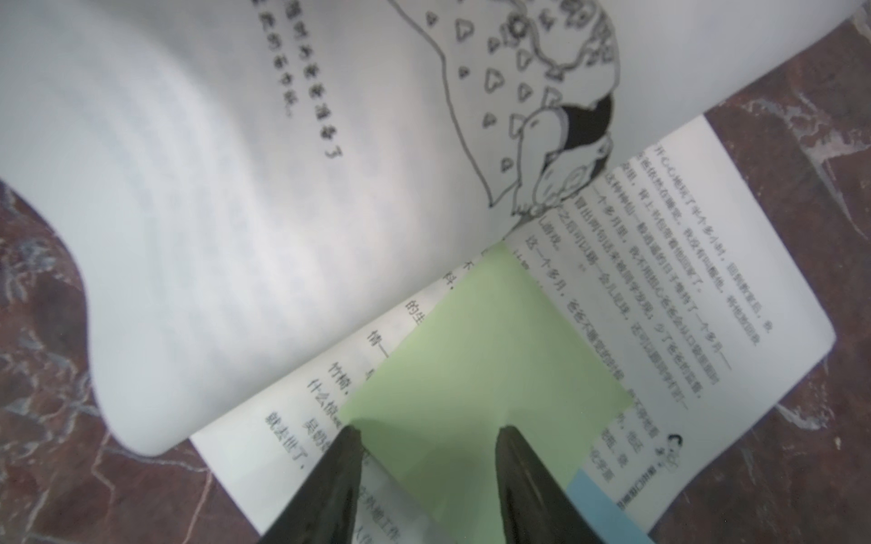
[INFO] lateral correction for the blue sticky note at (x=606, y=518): 6.3 centimeters to the right
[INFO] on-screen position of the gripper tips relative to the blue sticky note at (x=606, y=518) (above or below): above
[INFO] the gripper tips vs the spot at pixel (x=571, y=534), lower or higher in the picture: higher
